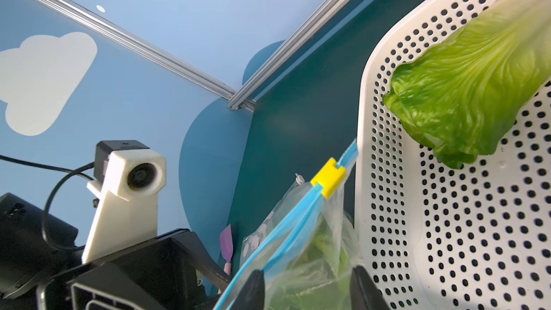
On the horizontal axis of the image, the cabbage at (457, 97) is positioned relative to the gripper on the right.
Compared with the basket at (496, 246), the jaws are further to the left in the image.
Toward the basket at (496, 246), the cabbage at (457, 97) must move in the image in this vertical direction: down.
